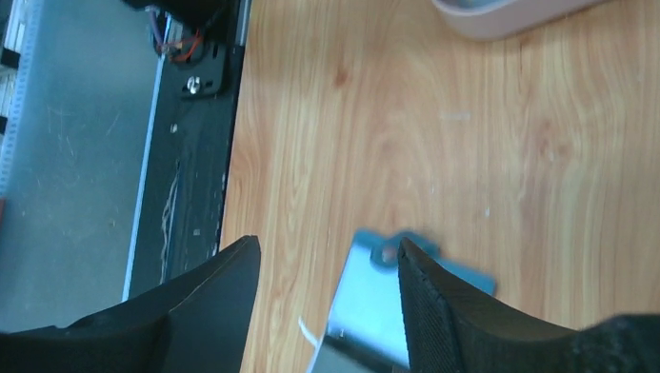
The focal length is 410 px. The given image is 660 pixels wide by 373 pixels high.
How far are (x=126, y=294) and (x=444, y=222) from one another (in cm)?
34.8

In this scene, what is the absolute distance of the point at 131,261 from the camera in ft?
1.45

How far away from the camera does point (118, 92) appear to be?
51.1cm

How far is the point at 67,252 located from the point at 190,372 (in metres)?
0.53

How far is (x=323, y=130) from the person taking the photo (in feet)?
1.12

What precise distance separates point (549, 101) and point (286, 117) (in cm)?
21.0

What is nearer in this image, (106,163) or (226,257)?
(226,257)

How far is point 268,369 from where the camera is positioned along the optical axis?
0.33 meters

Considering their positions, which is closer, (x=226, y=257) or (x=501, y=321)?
(x=501, y=321)

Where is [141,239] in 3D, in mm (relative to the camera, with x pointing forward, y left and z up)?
(439, 200, -56)

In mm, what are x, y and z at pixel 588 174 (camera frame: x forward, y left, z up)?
(236, -152, 7)

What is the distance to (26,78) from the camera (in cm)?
65.7

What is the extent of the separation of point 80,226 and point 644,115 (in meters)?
0.56

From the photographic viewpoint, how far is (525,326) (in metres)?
0.07

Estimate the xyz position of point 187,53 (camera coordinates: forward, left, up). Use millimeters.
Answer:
(434, 150, 139)

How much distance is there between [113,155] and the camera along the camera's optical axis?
49.3 centimetres

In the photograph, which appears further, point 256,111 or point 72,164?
point 72,164

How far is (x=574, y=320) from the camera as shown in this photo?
0.744 ft

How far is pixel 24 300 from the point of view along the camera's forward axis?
0.55m

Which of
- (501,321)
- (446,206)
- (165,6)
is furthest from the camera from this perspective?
(165,6)

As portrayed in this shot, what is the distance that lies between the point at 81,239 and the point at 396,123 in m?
0.42

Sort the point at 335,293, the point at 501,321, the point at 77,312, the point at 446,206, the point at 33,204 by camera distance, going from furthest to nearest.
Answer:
the point at 33,204 > the point at 77,312 > the point at 335,293 > the point at 446,206 > the point at 501,321

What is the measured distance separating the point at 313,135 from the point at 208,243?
0.482ft
